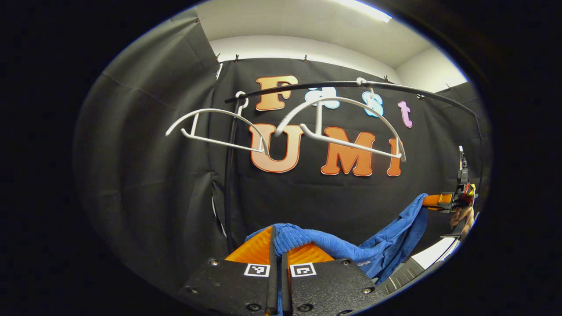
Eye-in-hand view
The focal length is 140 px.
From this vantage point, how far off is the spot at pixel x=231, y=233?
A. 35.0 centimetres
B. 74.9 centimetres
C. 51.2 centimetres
A
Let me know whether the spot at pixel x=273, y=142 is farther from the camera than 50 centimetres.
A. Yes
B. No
A
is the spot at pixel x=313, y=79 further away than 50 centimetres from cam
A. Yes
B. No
A
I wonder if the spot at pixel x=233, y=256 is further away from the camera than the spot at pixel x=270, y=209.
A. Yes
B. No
B
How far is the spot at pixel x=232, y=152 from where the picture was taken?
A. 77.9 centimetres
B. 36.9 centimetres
B
